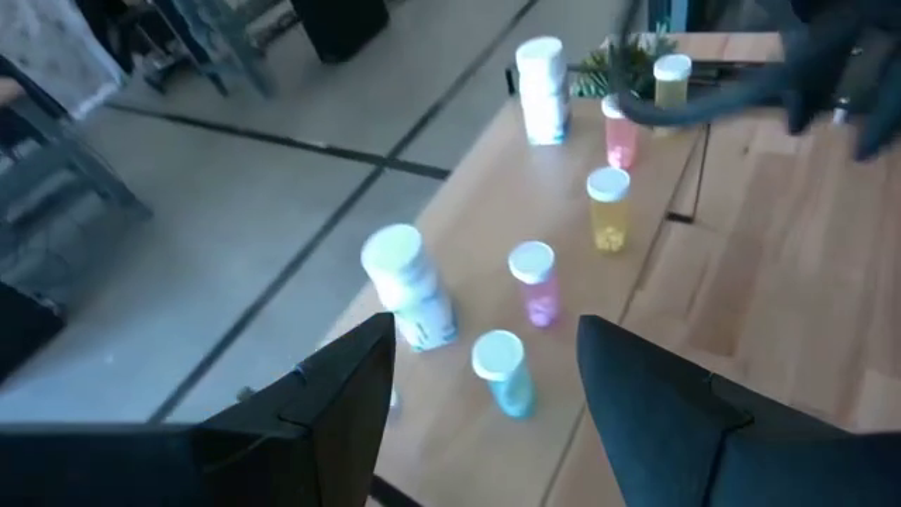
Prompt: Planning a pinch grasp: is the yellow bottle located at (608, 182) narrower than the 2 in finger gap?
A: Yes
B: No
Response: A: Yes

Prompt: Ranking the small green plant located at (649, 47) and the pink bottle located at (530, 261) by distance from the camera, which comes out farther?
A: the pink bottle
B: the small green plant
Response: B: the small green plant

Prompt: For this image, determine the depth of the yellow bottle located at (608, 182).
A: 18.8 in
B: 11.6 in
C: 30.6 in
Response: B: 11.6 in

